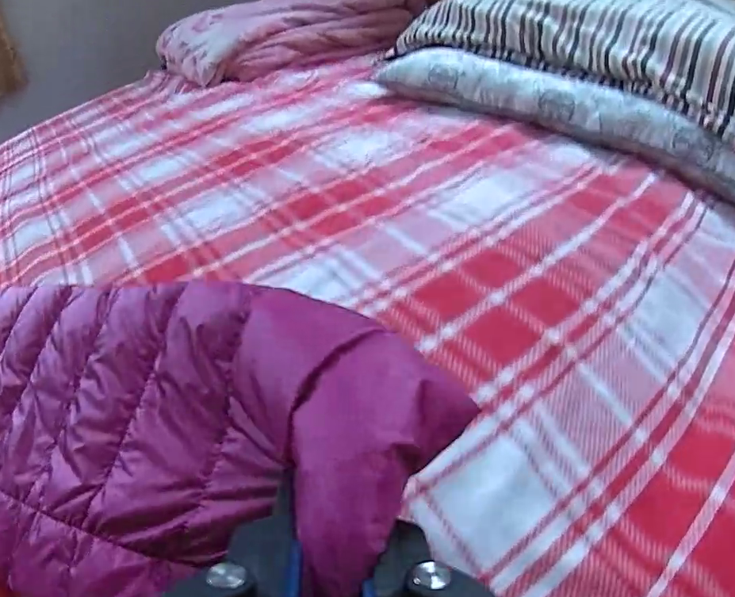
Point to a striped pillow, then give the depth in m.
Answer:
(640, 32), 0.435 m

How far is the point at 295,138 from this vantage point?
0.555 metres

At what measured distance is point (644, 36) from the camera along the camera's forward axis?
1.413 ft

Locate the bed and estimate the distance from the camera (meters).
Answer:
(616, 389), 0.237 meters

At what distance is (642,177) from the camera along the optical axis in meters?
0.420

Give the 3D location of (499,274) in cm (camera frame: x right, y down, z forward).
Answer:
(8.7, -1.7, 31.9)

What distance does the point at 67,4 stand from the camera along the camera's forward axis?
148.6 cm

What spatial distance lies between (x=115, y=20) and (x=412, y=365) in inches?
86.80

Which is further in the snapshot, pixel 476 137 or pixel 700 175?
pixel 476 137

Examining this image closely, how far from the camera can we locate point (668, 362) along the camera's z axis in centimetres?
24.7

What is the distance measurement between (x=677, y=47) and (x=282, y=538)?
0.568 meters

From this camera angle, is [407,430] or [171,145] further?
[171,145]

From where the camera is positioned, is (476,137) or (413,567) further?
(476,137)

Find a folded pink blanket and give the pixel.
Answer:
(291, 28)

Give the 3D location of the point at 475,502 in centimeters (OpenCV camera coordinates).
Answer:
(4.9, 8.7, 19.9)

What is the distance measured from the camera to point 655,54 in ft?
1.374

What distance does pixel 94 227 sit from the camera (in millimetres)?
454

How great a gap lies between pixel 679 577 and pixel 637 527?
1.26 inches

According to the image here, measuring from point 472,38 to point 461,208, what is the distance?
36.0 cm

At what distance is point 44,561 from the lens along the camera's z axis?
12.5 centimetres
